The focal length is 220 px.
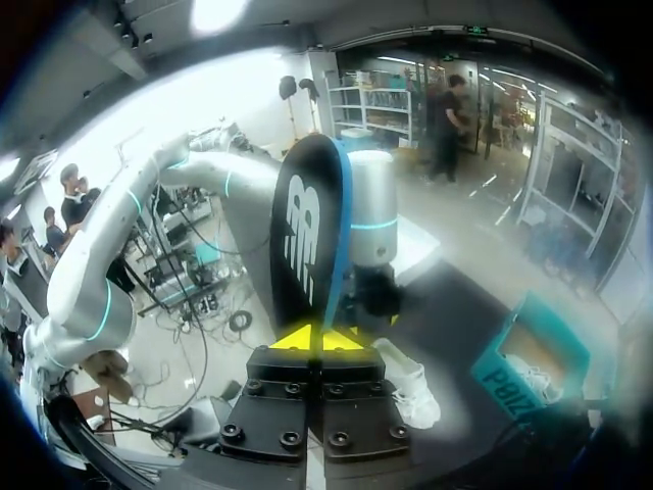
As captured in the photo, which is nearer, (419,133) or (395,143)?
(419,133)

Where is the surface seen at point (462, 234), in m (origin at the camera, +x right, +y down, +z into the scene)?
(1.576, -0.146, 1.995)

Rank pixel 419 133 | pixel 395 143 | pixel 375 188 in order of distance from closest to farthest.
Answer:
pixel 375 188, pixel 419 133, pixel 395 143

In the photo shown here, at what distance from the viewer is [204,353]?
1.37 meters

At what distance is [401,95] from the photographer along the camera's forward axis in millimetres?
2636

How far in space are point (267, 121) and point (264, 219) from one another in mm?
3764

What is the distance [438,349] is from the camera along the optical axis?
0.52 metres

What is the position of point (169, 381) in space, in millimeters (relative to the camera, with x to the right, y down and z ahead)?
(-1202, 1073, 1163)

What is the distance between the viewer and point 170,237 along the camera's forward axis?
1956 millimetres

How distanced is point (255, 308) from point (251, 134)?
371.7cm

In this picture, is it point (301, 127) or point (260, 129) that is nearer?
point (260, 129)

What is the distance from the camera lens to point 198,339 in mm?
1474

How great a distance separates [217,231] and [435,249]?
8.878 ft

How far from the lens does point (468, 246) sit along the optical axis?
1.85 meters

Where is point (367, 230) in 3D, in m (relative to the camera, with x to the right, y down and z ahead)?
(0.076, -0.028, 0.336)

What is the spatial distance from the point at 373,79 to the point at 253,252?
4010 mm

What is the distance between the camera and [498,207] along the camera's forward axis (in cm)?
224.4

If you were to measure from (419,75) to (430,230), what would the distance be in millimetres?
2411

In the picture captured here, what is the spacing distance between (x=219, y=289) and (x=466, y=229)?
8.878 ft

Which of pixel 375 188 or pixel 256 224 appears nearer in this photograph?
pixel 375 188

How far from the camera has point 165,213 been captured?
105.89 inches

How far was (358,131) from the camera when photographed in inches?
144.37

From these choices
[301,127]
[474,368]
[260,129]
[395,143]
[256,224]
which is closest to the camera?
[474,368]
